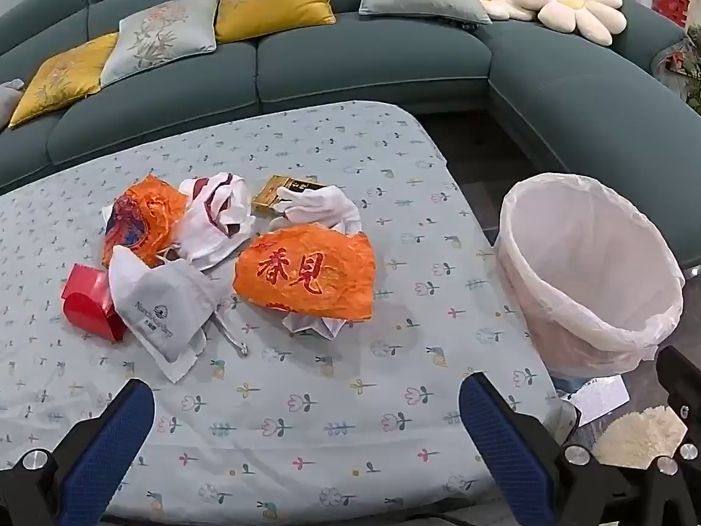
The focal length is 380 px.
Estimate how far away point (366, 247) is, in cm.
30.6
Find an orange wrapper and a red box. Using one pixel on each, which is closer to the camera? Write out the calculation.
Orange wrapper: pixel (310, 270), depth ~ 30.9 cm
Red box: pixel (87, 305), depth ~ 34.5 cm
Compare the depths: 30.9 < 34.5
Closer: orange wrapper
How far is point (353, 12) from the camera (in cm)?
105.6
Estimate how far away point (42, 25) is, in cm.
111.5
